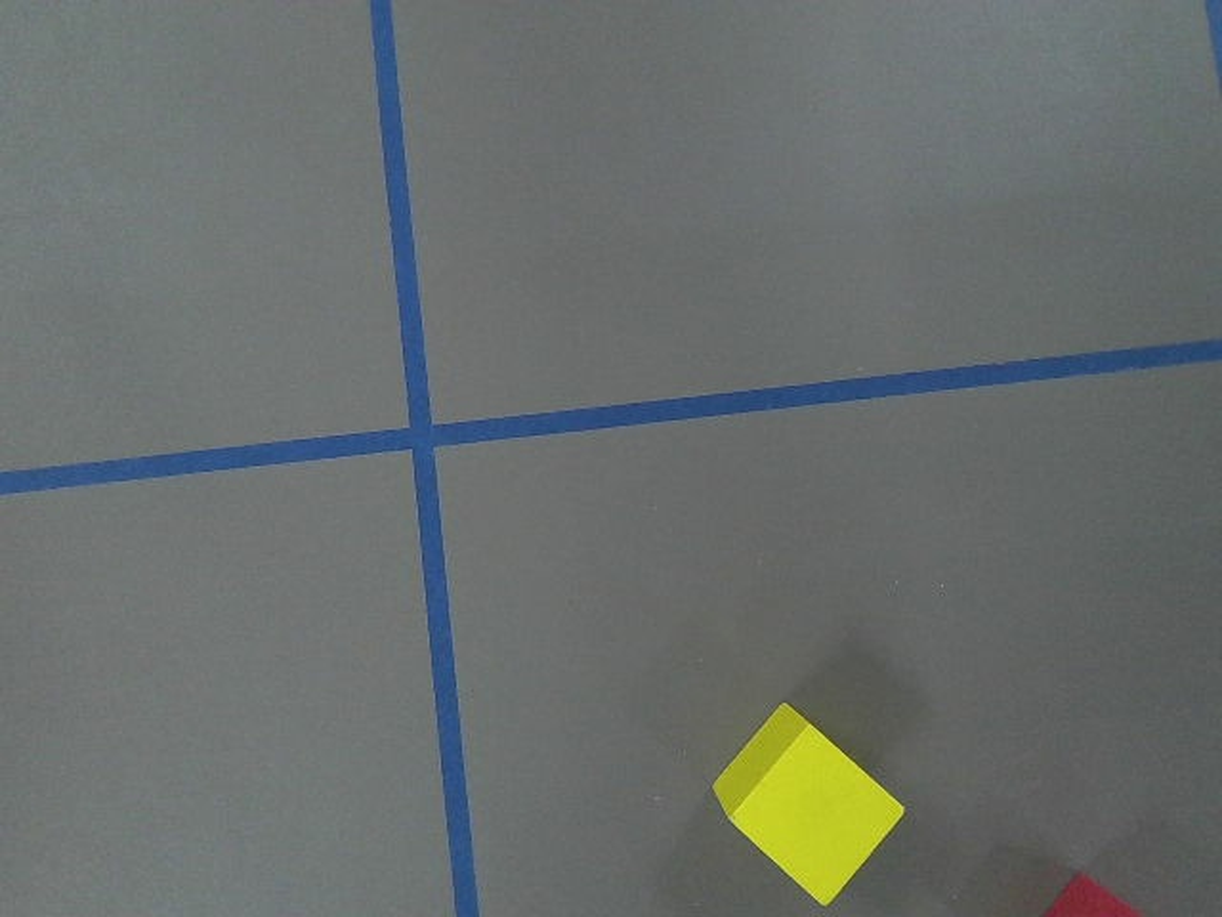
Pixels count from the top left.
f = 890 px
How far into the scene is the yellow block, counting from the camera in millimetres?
approx. 347 mm
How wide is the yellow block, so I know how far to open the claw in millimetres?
approx. 65 mm
